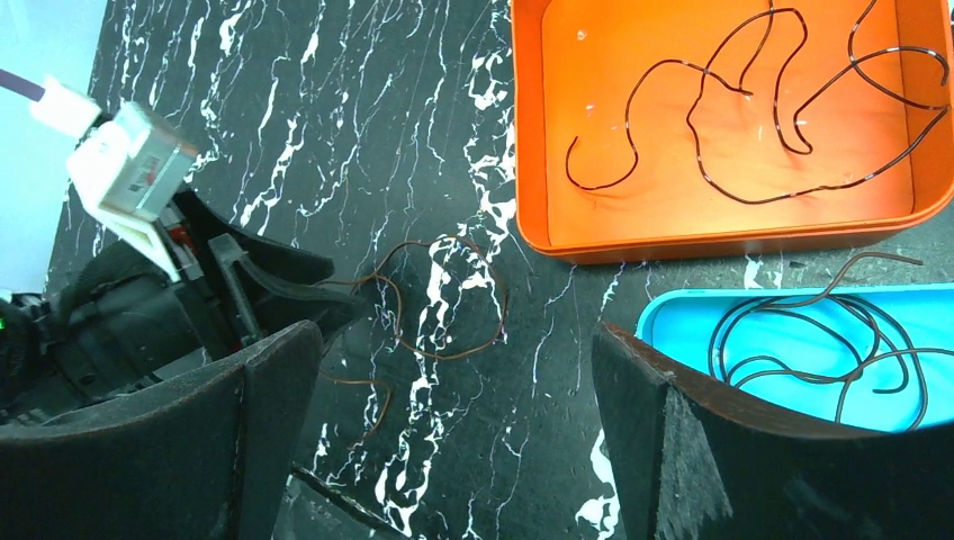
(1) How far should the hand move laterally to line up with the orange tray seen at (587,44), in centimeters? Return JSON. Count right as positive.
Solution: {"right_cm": 8.1}
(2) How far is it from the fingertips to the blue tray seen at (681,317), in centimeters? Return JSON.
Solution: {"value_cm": 17.4}
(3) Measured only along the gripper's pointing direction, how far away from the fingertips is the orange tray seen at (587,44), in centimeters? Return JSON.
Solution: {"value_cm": 22.9}
